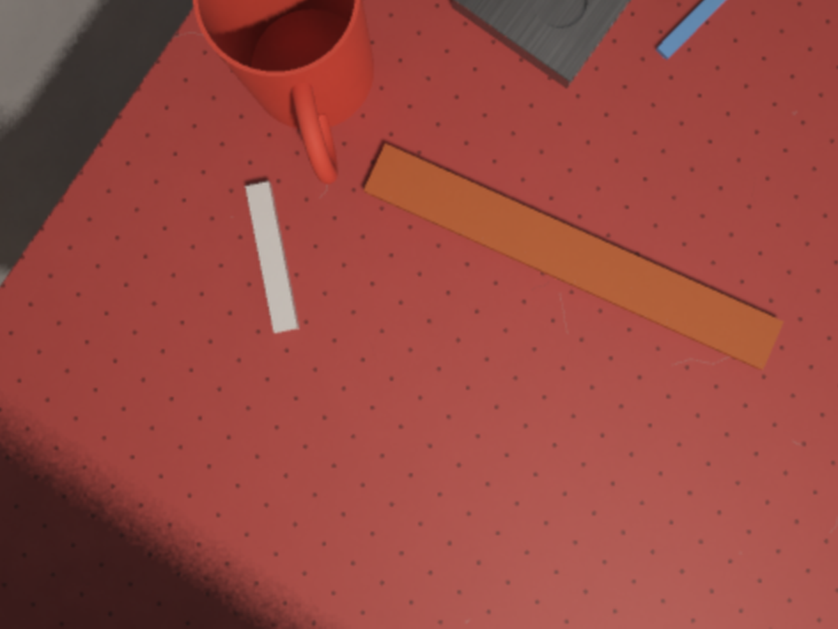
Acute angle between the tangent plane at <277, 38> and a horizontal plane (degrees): 0
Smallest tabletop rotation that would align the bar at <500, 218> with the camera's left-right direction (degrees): 24
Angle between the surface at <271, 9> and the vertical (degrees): 2
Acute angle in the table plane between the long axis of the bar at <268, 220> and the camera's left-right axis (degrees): 78
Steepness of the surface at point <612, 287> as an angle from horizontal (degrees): 1
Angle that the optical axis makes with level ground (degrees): 87
